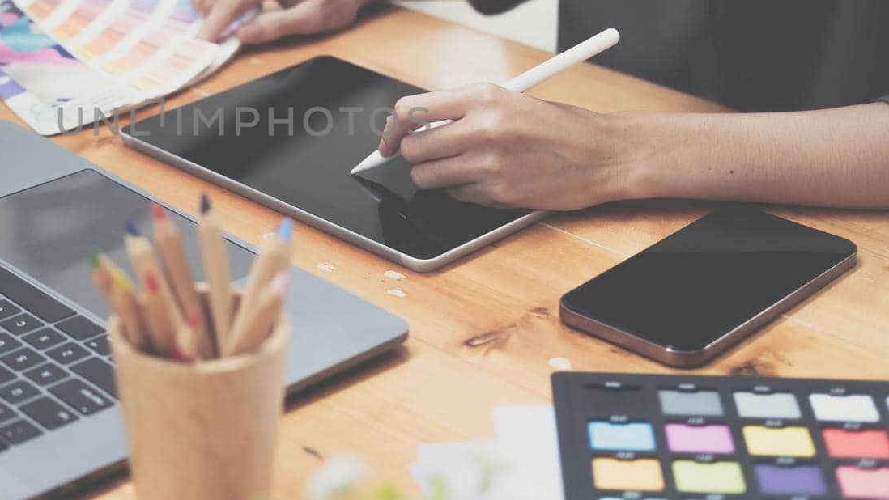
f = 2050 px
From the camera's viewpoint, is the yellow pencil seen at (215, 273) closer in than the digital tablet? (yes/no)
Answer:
yes
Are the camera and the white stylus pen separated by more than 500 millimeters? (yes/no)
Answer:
yes
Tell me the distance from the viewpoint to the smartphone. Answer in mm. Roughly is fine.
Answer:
956 millimeters
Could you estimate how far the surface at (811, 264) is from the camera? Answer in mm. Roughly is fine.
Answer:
975 millimeters
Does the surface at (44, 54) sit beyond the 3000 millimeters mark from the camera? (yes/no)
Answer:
no
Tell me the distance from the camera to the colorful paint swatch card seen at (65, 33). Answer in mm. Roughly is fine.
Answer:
1255 millimeters
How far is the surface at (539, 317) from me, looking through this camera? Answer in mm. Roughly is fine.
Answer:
948 millimeters
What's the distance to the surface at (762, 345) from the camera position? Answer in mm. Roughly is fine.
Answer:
924 millimeters
